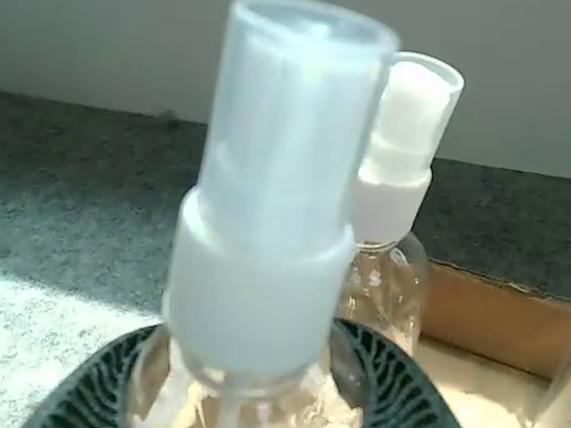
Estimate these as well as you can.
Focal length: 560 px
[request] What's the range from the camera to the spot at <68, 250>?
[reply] The camera is 11.7 inches from the spot at <68, 250>.
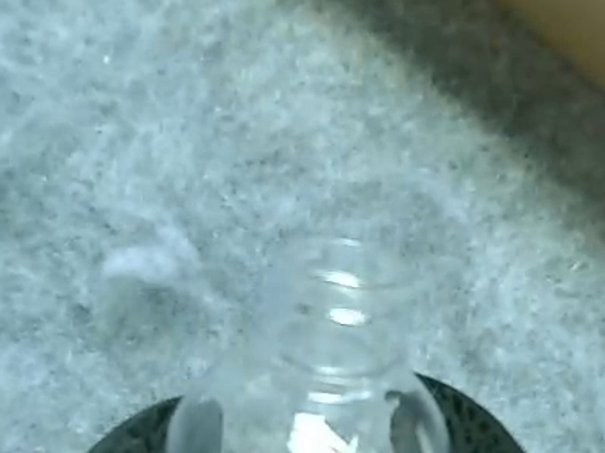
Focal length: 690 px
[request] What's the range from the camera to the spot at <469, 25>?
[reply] The camera is 5.6 inches from the spot at <469, 25>.
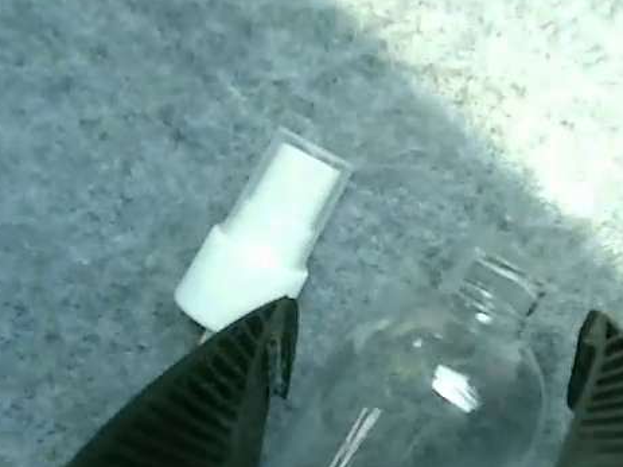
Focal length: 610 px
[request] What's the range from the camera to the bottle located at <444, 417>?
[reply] The camera is 5.2 inches from the bottle located at <444, 417>.
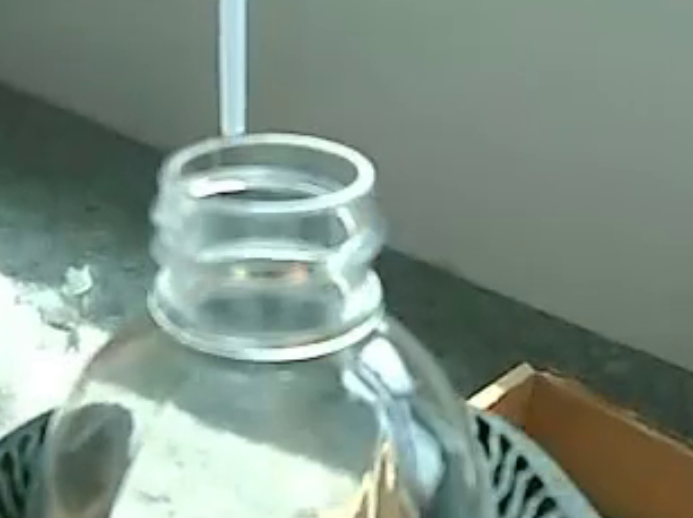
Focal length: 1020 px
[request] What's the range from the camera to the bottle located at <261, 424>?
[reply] The camera is 4.0 inches from the bottle located at <261, 424>.
